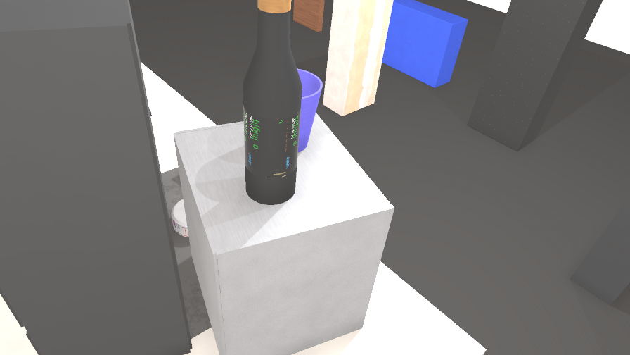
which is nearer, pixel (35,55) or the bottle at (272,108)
Pixel (35,55).
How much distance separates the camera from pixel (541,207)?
Approx. 212cm.
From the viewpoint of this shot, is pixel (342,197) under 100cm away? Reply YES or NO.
YES.
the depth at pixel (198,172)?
Approx. 53cm.
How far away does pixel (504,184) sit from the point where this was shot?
Approx. 224cm.
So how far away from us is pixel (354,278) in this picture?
Approx. 57cm.
